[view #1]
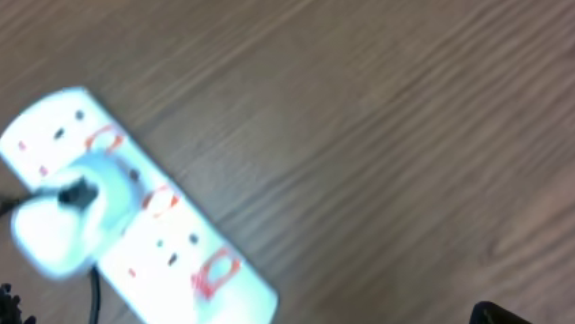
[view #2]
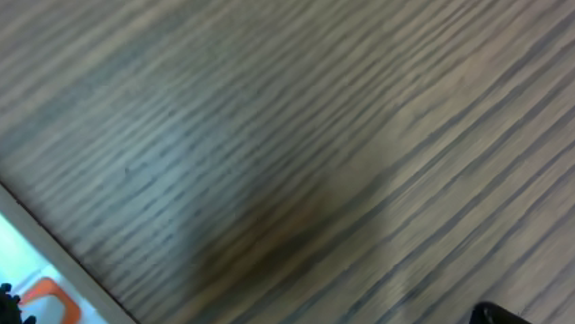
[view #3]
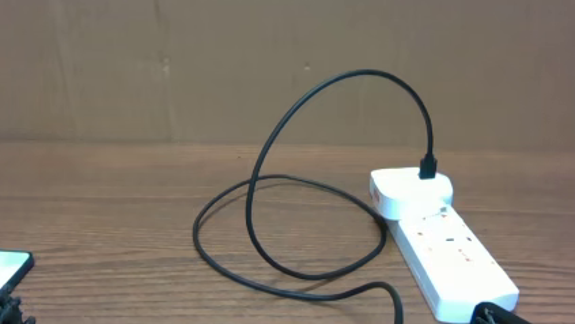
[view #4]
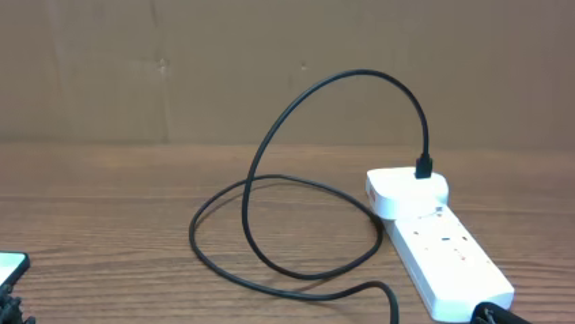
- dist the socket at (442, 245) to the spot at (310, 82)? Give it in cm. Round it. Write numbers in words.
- thirty centimetres
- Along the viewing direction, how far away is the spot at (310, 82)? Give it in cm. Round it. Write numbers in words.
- sixty centimetres
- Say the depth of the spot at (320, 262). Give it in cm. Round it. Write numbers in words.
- forty centimetres
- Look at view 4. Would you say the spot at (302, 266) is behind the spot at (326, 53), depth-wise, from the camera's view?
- no
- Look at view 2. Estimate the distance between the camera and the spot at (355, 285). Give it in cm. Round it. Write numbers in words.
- fifteen centimetres
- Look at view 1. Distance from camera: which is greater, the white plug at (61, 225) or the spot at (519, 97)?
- the spot at (519, 97)
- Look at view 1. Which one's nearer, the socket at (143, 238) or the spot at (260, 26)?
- the socket at (143, 238)
